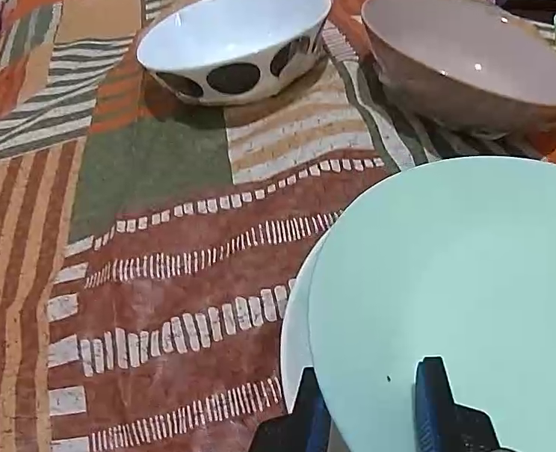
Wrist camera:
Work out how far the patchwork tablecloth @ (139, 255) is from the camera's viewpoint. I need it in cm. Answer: 23.5 cm
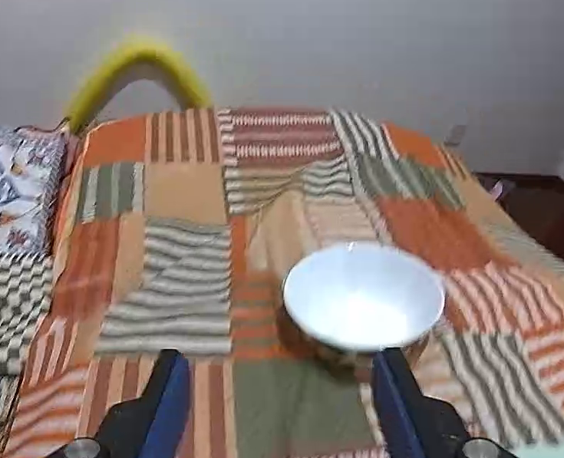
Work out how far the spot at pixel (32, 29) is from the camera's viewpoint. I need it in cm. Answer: 118.6 cm
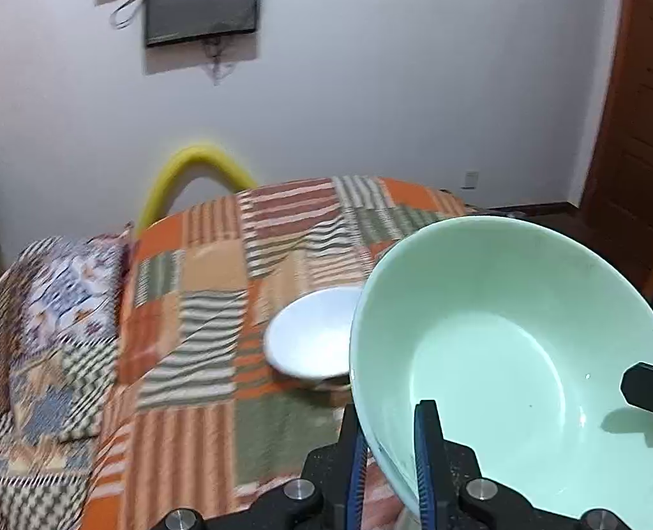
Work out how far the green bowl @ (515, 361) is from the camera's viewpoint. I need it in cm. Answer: 15.9 cm
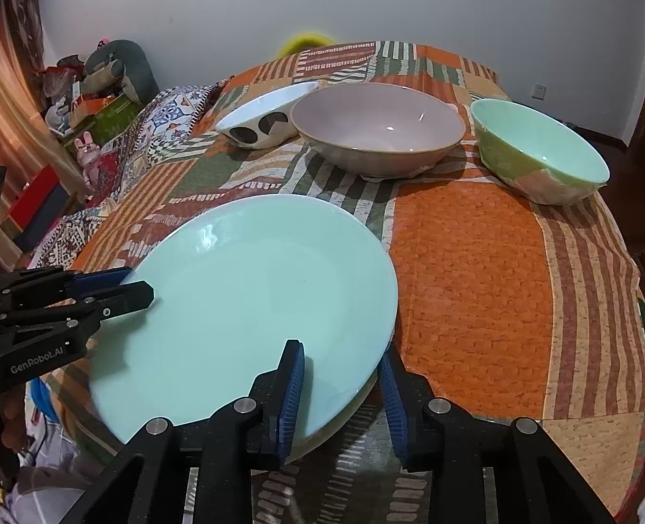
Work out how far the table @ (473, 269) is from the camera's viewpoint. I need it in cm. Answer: 16.8 cm
